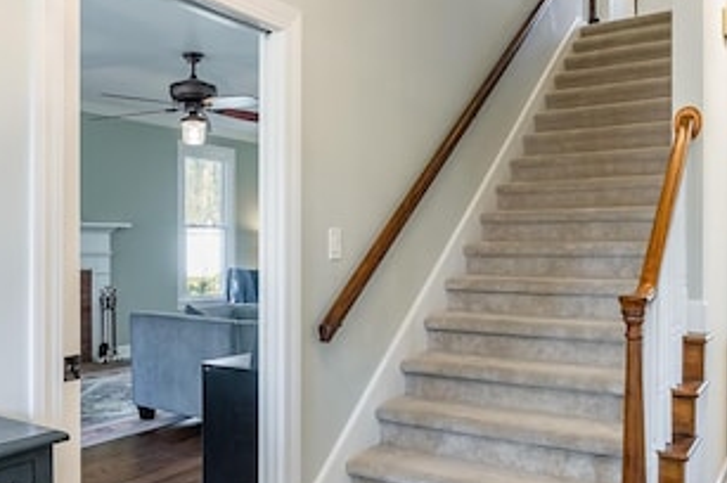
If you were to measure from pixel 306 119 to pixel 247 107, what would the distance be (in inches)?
169

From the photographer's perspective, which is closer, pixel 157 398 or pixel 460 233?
pixel 460 233

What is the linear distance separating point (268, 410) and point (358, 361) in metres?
0.56

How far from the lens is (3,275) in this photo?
1.70 m

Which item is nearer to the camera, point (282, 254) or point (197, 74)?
point (282, 254)

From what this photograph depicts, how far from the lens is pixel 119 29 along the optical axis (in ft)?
15.8

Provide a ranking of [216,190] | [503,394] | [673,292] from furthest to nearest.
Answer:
[216,190], [503,394], [673,292]

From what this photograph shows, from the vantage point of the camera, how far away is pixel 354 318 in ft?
9.97

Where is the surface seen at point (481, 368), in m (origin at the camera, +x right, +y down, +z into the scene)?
(0.51, 0.55, 3.16)

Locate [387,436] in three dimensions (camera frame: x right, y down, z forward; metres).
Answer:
(0.10, 0.84, 3.15)

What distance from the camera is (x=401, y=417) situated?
310 cm

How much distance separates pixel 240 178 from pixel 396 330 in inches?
242

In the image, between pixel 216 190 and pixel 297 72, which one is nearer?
pixel 297 72

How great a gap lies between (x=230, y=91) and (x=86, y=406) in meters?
3.22

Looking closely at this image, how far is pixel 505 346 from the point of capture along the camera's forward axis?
11.1ft

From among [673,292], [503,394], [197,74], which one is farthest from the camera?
[197,74]

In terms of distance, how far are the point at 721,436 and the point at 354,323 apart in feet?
6.32

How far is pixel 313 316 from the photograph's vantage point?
2.78m

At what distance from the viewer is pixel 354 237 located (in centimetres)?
301

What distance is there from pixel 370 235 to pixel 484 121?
1.38 metres

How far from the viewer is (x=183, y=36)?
4.98 metres

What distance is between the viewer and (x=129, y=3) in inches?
170

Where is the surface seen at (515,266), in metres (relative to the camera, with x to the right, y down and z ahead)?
(0.79, 0.13, 3.86)
